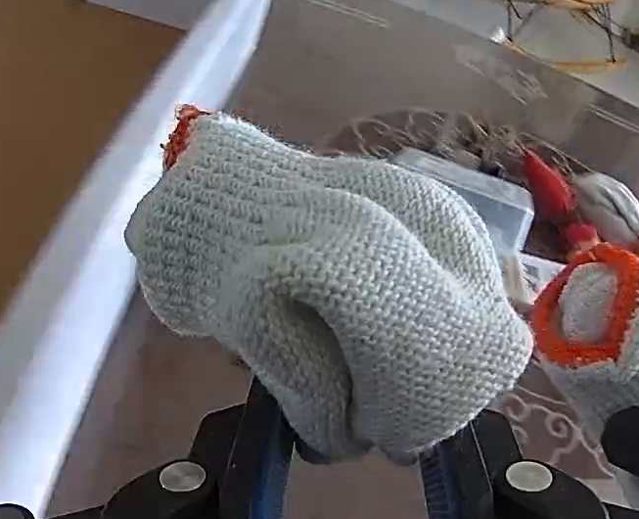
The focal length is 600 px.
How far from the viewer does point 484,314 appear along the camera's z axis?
8.8 cm

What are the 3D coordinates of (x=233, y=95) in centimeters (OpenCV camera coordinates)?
(-6.7, -12.5, 44.9)

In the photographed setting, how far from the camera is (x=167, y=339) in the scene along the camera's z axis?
0.301 m

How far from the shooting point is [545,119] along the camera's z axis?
597 millimetres

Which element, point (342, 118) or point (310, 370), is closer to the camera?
point (310, 370)

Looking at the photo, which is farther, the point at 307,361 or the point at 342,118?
the point at 342,118

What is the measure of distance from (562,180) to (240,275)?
16.96 inches

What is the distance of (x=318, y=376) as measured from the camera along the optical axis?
3.61 inches

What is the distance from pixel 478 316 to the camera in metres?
0.088

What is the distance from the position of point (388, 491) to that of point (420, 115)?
0.341 meters

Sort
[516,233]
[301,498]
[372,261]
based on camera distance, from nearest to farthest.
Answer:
[372,261], [301,498], [516,233]

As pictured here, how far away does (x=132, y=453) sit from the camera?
0.257m

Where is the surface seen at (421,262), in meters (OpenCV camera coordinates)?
(0.015, 0.001, 0.087)

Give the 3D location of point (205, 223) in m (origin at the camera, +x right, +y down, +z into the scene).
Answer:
(-0.019, -0.006, 0.098)

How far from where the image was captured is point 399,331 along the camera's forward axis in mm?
85

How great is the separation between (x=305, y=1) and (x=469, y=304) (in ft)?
1.899

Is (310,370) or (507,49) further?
(507,49)

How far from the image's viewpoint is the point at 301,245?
0.089 meters

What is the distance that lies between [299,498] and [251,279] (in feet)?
0.692

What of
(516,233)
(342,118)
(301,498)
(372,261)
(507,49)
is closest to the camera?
(372,261)

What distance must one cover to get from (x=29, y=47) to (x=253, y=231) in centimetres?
39.0

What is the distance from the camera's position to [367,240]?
87 millimetres

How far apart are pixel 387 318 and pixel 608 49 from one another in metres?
2.886
